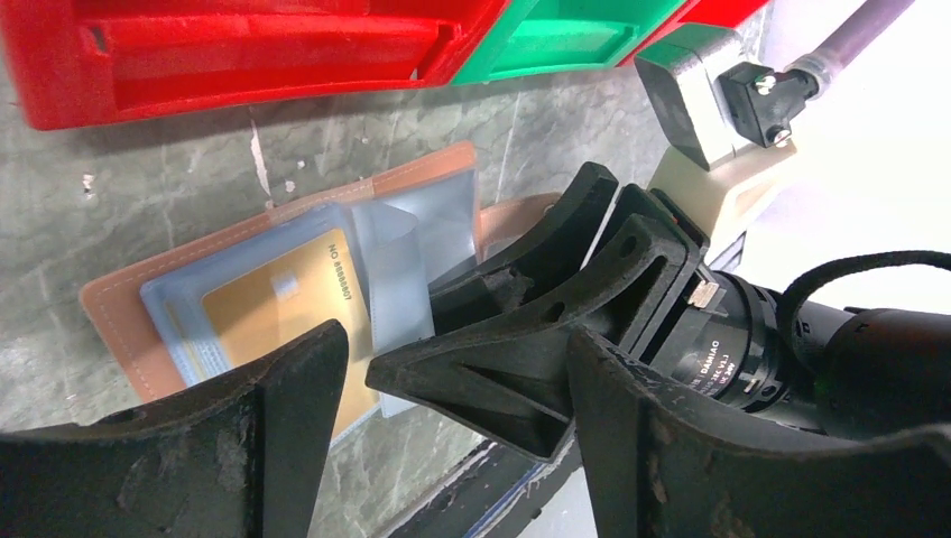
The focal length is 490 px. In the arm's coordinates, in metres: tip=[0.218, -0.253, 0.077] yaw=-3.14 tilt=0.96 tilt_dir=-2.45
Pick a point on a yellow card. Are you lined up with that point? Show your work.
Yellow card: at (298, 291)
Going straight down, the gripper lands at: (346, 282)
Error right in the image ≈ -0.019 m
Error up in the image ≈ 0.001 m
Image right, in the arm's axes = (cos(yaw), sin(yaw)) = (cos(-3.14), sin(-3.14)) = (-1.000, -0.002)
Image up, in the arm's axes = (-sin(yaw), cos(yaw)) = (0.002, -1.000)
Move = error right × image right + error up × image up = -0.019 × (-1.000, -0.002) + 0.001 × (0.002, -1.000) = (0.019, -0.001) m
Goal = tip + move = (0.218, -0.253) + (0.019, -0.001) = (0.237, -0.254) m
Length of the move = √(0.019² + (-0.001)²) = 0.019 m
Lined up (within 0.02 m)? 0.019 < 0.02, so yes
